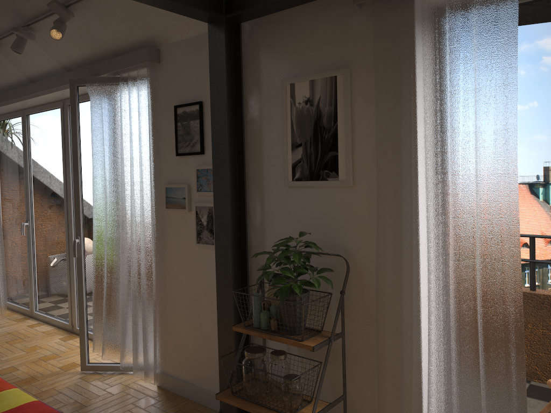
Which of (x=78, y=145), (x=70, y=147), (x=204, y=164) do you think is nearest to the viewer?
(x=204, y=164)

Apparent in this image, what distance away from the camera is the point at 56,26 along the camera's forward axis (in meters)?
3.24

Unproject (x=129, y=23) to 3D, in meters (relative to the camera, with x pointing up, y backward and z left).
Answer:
(1.08, -3.17, 0.97)

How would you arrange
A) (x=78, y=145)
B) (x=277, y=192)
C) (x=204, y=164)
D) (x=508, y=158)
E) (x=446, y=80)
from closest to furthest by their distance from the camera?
(x=508, y=158) → (x=446, y=80) → (x=277, y=192) → (x=204, y=164) → (x=78, y=145)

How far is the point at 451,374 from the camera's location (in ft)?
6.46

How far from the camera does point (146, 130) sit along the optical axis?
334 centimetres

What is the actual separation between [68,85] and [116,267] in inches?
65.0

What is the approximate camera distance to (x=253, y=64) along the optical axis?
272cm

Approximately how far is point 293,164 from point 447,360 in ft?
3.88

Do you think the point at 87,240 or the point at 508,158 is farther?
the point at 87,240

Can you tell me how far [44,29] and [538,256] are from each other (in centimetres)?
361

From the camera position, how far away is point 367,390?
7.66 feet

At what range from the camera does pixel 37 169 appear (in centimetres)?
501

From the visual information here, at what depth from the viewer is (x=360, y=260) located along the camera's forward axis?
233cm

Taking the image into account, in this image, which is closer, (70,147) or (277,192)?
(277,192)

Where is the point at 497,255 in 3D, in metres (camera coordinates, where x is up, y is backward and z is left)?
(-0.28, -1.90, -0.88)

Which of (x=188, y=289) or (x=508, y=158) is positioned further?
(x=188, y=289)

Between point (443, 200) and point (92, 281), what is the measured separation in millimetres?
2703

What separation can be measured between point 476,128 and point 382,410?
1.33 meters

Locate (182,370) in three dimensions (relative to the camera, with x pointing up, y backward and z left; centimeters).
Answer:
(-125, -323, 63)

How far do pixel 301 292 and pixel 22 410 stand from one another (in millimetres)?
2194

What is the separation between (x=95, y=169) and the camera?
356 cm

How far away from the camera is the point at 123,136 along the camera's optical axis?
3.46m
